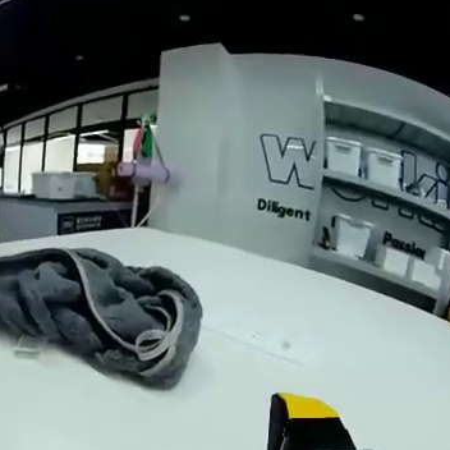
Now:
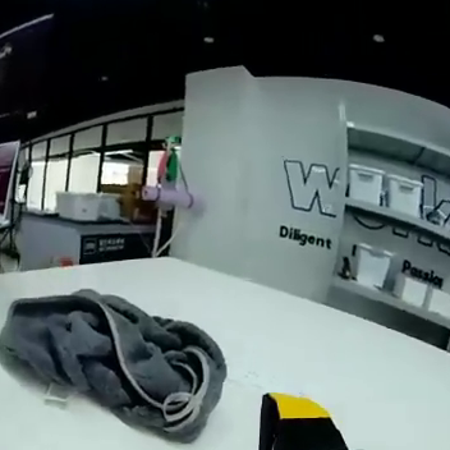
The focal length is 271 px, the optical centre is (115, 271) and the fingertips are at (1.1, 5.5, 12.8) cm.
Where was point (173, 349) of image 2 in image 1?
[146, 295]
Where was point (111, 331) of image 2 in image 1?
[80, 276]
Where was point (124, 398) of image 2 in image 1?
[95, 342]
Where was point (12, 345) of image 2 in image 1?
out of view
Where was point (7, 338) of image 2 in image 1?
out of view
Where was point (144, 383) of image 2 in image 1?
[115, 325]
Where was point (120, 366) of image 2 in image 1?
[90, 309]
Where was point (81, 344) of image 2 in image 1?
[48, 288]
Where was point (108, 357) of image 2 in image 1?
[77, 302]
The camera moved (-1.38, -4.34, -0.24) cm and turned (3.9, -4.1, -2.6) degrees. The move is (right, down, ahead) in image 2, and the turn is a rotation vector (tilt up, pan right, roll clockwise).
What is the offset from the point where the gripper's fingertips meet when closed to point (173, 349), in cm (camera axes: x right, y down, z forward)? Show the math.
In image 1: (146, 295)
Lens distortion: too large to triangulate
Depth ≈ 31.7 cm
Right of the camera ≈ 7.1 cm
Down from the camera ≈ 9.5 cm
From the fingertips = (right, down, depth) - fingertips = (7.1, 9.5, 31.7) - (1.1, 5.5, 12.8) = (6.0, 4.0, 18.9) cm
Is that point where the fingertips would close? no
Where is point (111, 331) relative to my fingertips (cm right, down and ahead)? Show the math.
In image 1: (80, 276)
Lens distortion: small
Corrected for the turn = (80, 276) rotated by (-3.9, 4.1, 2.6) degrees = (99, 293)
Parallax in y = 293 - 331 = -38 px
Pixels from centre = 293 - 271 = 22 px
Depth = (focal length × move down - pixels from centre × move ahead) / parallax = (271 × (-4.34) - 22 × (-0.24)) / (-38) = (-1176.14 - (-5.28)) / (-38) = -1170.86 / (-38) = 30.8 cm
Right of the camera = (x - centre x) × depth / focal length = (111 - 115) × 30.8 / 271 = -0.5 cm
Down from the camera = (y - centre y) × depth / focal length = (331 - 271) × 30.8 / 271 = 6.8 cm
From the fingertips = (right, down, depth) - fingertips = (-0.5, 6.8, 30.8) - (1.1, 5.5, 12.8) = (-1.6, 1.3, 18.0) cm
Is that point where the fingertips would close? no
